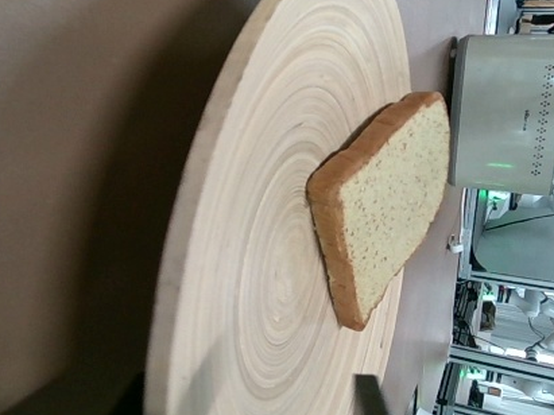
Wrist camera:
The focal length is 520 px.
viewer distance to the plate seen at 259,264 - 21 centimeters.
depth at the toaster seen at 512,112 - 75 centimeters.
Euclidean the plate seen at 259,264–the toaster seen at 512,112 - 66 centimeters.
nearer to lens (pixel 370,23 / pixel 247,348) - Pixel 247,348.
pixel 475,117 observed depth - 78 centimeters.
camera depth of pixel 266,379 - 22 centimeters.
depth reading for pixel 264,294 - 22 centimeters.
